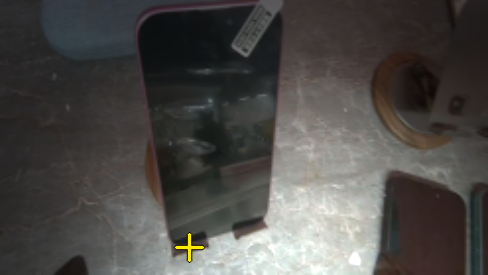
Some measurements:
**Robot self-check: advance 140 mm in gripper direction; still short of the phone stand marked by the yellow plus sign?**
nope

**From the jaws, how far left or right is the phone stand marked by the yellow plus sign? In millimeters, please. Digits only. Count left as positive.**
+27

